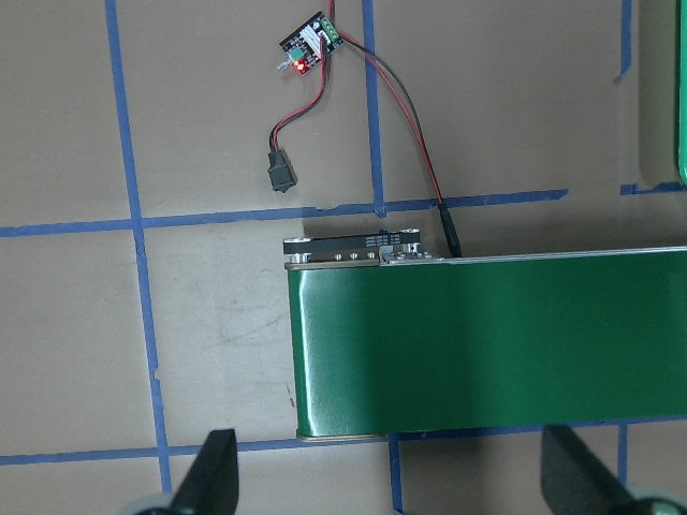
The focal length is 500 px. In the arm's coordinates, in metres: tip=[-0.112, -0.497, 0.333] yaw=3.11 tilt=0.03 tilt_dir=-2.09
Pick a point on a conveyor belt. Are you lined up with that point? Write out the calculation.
Conveyor belt: at (484, 343)
Spot straight below the gripper: (358, 301)
Error right in the image: about 0.108 m
Error up in the image: about -0.040 m
Image right, in the arm's axes = (cos(yaw), sin(yaw)) = (cos(3.11), sin(3.11)) = (-1.000, 0.032)
Image up, in the arm's axes = (-sin(yaw), cos(yaw)) = (-0.032, -1.000)
Move = error right * image right + error up * image up = 0.108 * (-1.000, 0.032) + (-0.040) * (-0.032, -1.000) = (-0.107, 0.043) m
Goal = tip + move = (-0.112, -0.497) + (-0.107, 0.043) = (-0.219, -0.454) m
Distance to move = sqrt((-0.107)^2 + 0.043^2) = 0.115 m
Lined up (within 0.02 m)? 0.115 >= 0.02, so no
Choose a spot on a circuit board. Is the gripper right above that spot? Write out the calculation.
Circuit board: at (311, 46)
Spot straight below the gripper: (358, 301)
Error right in the image: about -0.037 m
Error up in the image: about 0.232 m
Image right, in the arm's axes = (cos(yaw), sin(yaw)) = (cos(3.11), sin(3.11)) = (-1.000, 0.032)
Image up, in the arm's axes = (-sin(yaw), cos(yaw)) = (-0.032, -1.000)
Move = error right * image right + error up * image up = -0.037 * (-1.000, 0.032) + 0.232 * (-0.032, -1.000) = (0.030, -0.233) m
Goal = tip + move = (-0.112, -0.497) + (0.030, -0.233) = (-0.082, -0.730) m
Distance to move = sqrt(0.030^2 + (-0.233)^2) = 0.235 m
Lined up (within 0.02 m)? 0.235 >= 0.02, so no
